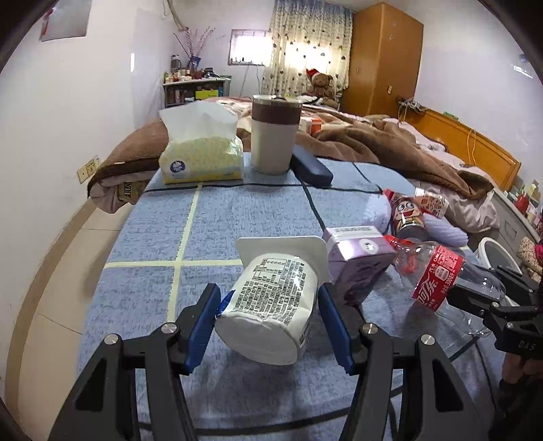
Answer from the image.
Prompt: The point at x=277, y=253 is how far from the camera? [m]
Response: 0.131 meters

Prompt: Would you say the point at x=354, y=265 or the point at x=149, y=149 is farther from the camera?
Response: the point at x=149, y=149

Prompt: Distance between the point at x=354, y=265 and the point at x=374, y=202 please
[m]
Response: 0.190 meters

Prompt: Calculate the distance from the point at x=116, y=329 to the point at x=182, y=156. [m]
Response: 0.256 meters

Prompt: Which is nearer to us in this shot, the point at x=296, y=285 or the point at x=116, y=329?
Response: the point at x=296, y=285

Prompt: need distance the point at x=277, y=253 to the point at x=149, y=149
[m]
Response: 0.554 meters

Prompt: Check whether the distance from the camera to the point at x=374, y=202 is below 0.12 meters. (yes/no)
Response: no

